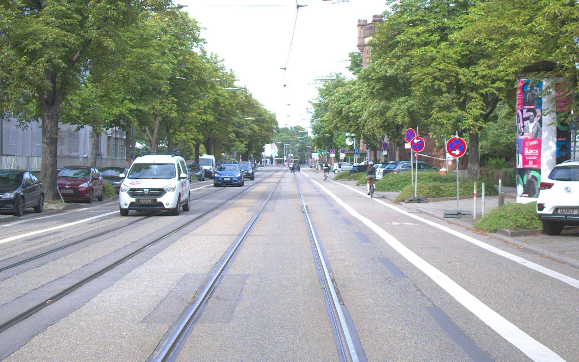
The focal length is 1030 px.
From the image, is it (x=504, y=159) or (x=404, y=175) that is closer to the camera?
(x=404, y=175)

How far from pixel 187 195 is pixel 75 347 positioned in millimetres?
21837

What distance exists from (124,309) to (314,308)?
6.42 ft

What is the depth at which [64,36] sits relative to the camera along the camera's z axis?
32.3 m

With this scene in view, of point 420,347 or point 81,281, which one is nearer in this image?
point 420,347

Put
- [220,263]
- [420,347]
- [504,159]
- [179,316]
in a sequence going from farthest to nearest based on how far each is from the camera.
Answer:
[504,159] > [220,263] > [179,316] > [420,347]

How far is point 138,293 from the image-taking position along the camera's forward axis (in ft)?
39.0

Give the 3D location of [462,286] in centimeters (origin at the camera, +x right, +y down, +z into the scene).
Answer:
(220, 136, 1301)

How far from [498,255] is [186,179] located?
1426cm

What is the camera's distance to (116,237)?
68.0 feet

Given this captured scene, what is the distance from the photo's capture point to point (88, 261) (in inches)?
622

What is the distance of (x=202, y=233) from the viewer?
71.6 ft

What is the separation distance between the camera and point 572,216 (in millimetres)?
21349

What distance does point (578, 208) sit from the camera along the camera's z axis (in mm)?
21217

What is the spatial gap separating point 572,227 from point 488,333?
1386 cm

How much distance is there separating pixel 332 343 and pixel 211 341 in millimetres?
1022

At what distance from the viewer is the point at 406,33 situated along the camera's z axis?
4447cm

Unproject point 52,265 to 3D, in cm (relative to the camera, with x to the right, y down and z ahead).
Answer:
(-346, 128, 1521)

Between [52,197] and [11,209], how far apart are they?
11.4 feet

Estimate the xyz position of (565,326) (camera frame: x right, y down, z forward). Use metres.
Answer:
(2.68, 1.42, 9.95)

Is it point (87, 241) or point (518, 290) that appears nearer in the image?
point (518, 290)

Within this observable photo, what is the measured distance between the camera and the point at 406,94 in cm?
7066

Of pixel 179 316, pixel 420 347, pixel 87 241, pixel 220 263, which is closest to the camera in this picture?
pixel 420 347
